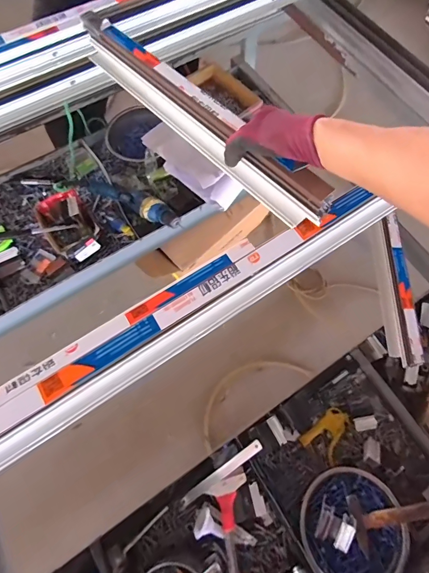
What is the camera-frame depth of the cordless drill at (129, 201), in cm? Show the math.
Edges: (91, 178), (178, 222)
Physical span across the view ≈ 26.0 cm
Span in the image = √((178 - 91)² + (222 - 178)²) = 97 px
Focal length ≈ 360 px
Depth = focal length · physical span / span in the image = 360 · 26.0 / 97 = 96.5 cm
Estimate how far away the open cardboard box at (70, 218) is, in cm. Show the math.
Edges: (49, 195), (78, 244)
Physical span across the view ≈ 15.2 cm
Span in the image = √((78 - 49)² + (244 - 195)²) = 57 px
Depth = focal length · physical span / span in the image = 360 · 15.2 / 57 = 96.0 cm
